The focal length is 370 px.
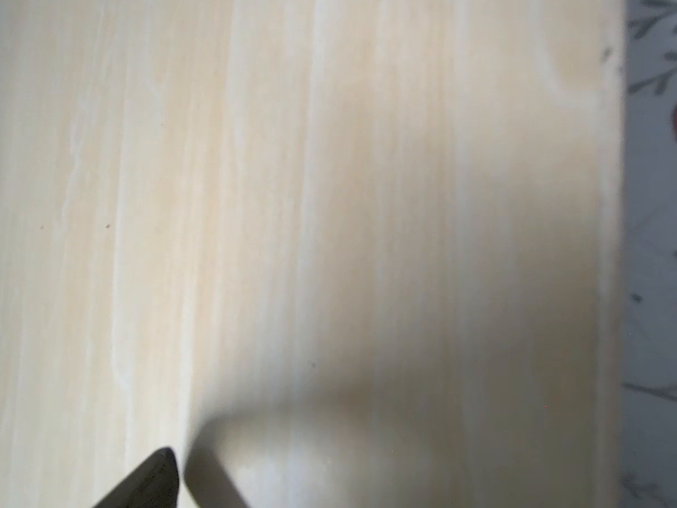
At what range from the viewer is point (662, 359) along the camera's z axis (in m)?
0.079

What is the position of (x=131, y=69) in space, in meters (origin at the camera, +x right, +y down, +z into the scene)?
(-0.068, -0.057, 0.127)

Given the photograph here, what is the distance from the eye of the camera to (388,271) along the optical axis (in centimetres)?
7.2

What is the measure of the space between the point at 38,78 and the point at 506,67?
19.3cm

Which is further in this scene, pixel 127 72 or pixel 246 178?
pixel 127 72

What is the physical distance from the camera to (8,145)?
0.589 feet

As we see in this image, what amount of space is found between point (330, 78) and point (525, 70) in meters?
0.039

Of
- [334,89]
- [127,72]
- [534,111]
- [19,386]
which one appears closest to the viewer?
[534,111]

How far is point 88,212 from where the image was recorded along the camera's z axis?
13.5 cm

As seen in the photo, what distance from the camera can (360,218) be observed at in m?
0.076

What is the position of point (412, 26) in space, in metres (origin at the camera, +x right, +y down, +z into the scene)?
(0.015, -0.041, 0.073)

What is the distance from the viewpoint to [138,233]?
0.385 ft

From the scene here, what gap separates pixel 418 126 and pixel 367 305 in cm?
3.4

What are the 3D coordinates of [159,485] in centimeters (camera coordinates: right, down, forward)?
(-4.1, 5.0, 8.7)

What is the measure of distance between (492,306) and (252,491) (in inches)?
2.58

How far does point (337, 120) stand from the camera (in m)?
0.081

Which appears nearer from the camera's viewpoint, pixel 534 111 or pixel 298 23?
pixel 534 111

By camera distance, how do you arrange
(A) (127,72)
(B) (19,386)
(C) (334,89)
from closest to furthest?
(C) (334,89) < (A) (127,72) < (B) (19,386)

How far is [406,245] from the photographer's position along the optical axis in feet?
0.232

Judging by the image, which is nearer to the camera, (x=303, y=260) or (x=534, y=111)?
(x=534, y=111)

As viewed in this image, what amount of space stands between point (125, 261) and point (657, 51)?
5.87 inches

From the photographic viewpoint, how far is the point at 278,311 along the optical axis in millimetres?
85

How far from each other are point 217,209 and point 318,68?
41 mm
